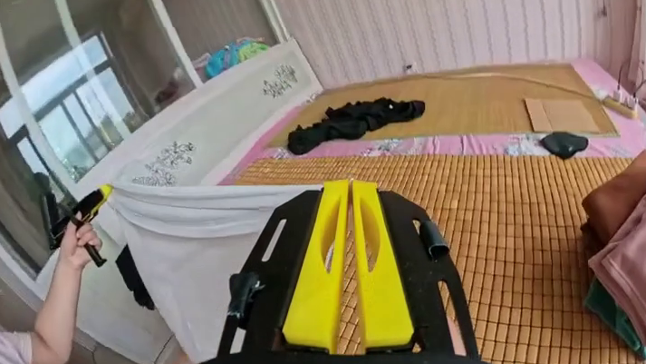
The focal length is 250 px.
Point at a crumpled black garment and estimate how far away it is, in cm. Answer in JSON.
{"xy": [353, 118], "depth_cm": 128.4}
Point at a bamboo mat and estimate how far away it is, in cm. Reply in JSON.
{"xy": [500, 245], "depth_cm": 55.6}
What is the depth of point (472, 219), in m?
0.650
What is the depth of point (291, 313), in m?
0.063
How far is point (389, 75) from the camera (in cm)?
180.7
